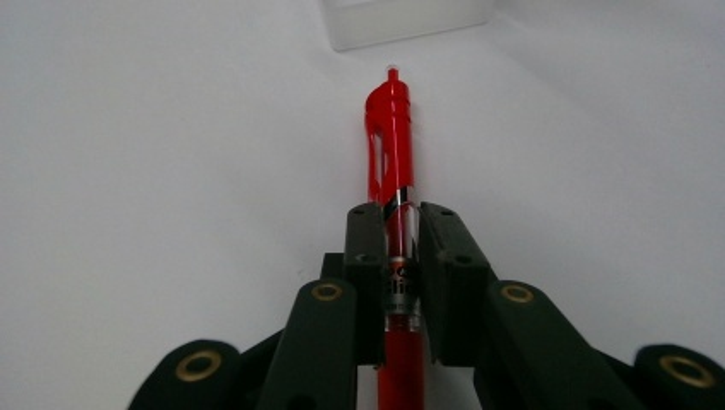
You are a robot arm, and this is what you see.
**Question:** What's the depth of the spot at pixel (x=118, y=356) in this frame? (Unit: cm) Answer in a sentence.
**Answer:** The range from the camera to the spot at pixel (x=118, y=356) is 10.4 cm.

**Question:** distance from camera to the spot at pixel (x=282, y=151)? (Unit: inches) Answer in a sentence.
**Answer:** The camera sees the spot at pixel (x=282, y=151) at a depth of 5.2 in.

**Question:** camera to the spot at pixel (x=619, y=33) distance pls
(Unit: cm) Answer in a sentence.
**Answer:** The z-distance from the camera to the spot at pixel (x=619, y=33) is 15.5 cm.

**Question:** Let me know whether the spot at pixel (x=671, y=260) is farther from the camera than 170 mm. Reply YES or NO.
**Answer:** NO.

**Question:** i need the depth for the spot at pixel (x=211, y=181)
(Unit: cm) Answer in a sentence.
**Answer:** The depth of the spot at pixel (x=211, y=181) is 12.8 cm.

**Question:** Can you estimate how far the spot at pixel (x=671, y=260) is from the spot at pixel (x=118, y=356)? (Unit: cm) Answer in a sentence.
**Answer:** Between the spot at pixel (x=118, y=356) and the spot at pixel (x=671, y=260), the distance is 16.3 cm.

